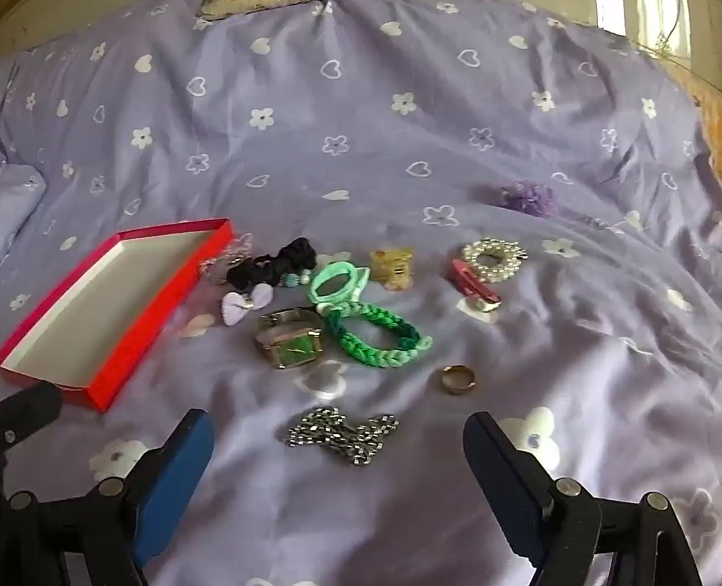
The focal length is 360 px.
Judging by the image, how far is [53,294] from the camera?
1.073 ft

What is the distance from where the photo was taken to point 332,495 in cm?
15.4

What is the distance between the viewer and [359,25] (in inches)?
20.26

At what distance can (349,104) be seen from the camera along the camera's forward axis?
0.557m

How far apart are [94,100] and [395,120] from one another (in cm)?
60.3

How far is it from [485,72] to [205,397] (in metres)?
0.619

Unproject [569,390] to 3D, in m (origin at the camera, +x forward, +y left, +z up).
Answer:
(0.178, -0.124, -0.055)

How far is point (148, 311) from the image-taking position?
26.9 centimetres

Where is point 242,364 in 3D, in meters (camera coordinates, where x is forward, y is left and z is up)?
(0.243, 0.085, -0.051)

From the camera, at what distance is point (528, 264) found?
0.322 m

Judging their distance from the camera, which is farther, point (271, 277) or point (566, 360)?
point (271, 277)

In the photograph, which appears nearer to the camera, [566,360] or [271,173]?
[566,360]

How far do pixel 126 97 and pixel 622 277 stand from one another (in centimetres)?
82.3

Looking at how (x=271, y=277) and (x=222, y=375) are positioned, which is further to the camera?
(x=271, y=277)

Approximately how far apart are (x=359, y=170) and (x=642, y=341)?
17.19 inches

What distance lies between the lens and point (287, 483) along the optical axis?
0.160 meters

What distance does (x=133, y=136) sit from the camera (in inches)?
20.85

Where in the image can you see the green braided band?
(380, 341)
